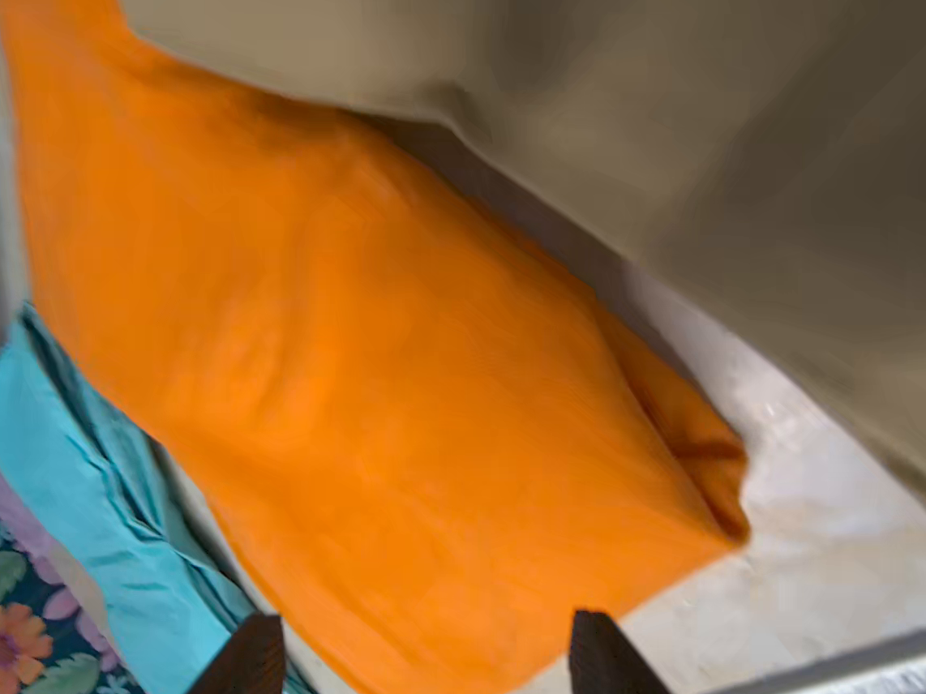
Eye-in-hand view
**Question:** What advance is still needed to bring the fingertips level with the turquoise cloth @ 70,454?
**Answer:** 21 centimetres

